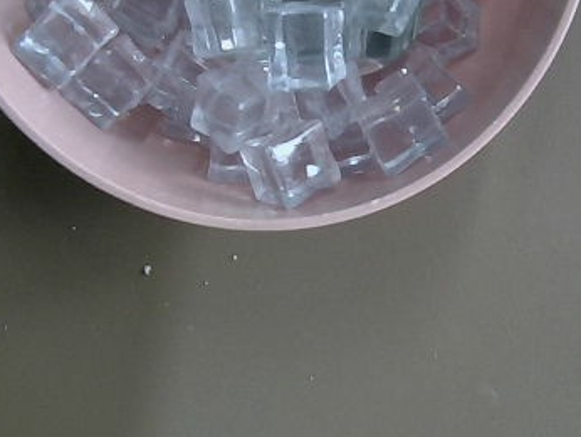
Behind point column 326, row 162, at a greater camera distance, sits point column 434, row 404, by 7.6 centimetres.
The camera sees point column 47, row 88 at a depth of 26.4 centimetres.
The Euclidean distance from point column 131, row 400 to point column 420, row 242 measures 14.0 centimetres.
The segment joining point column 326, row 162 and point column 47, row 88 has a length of 9.6 centimetres.
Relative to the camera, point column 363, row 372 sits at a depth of 33.1 centimetres.
